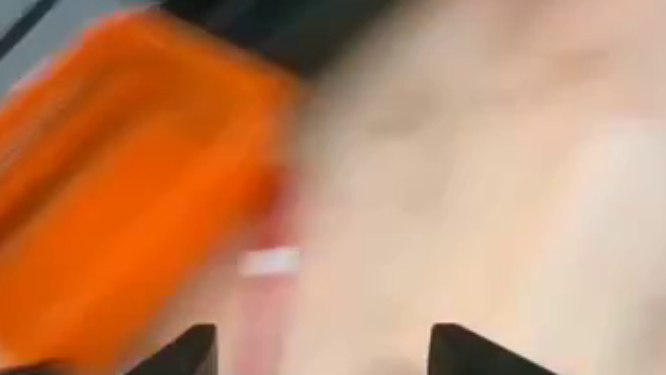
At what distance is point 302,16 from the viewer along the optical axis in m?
0.284

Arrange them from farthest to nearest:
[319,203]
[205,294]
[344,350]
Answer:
1. [319,203]
2. [205,294]
3. [344,350]

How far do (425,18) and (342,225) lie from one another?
5.35 inches

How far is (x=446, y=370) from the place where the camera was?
9.9 centimetres

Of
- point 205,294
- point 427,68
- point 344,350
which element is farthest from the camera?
point 427,68

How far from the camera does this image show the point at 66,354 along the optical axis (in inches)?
8.45

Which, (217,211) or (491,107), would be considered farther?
(491,107)

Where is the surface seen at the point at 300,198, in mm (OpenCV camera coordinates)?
(-16, 5, 292)

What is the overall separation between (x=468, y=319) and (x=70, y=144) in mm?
204

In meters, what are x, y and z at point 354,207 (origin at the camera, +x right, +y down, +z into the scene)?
(0.009, 0.010, 0.285)

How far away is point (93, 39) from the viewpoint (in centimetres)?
29.4

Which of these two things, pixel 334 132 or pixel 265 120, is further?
pixel 334 132

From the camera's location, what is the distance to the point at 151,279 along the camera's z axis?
0.239 m

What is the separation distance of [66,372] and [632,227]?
9.09 inches

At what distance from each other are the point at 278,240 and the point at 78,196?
0.109 metres

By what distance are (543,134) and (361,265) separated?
0.104 m

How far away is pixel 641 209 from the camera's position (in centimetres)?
26.6

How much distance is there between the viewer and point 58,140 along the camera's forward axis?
0.296 metres

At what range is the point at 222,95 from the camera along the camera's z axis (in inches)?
11.43

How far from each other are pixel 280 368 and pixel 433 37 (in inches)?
7.58

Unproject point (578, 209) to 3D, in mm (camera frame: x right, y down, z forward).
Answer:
(101, 10, 270)

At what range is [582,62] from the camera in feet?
1.042
